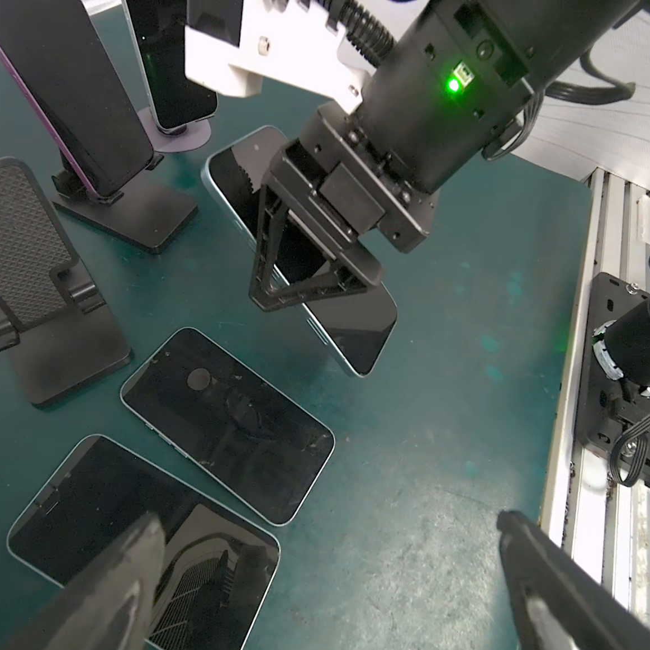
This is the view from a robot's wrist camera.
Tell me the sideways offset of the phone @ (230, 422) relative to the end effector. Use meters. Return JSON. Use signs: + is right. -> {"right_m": -0.068}
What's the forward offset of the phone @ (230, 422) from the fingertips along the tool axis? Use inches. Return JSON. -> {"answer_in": 5.9}
